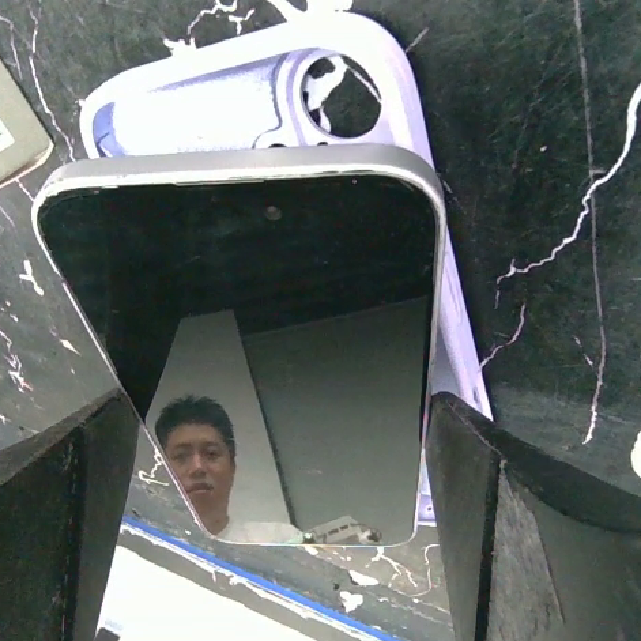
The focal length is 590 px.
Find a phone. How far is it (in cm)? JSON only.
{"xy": [249, 259], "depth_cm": 10.3}
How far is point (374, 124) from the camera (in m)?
0.12
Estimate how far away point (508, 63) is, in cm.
9.9
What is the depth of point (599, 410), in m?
0.14
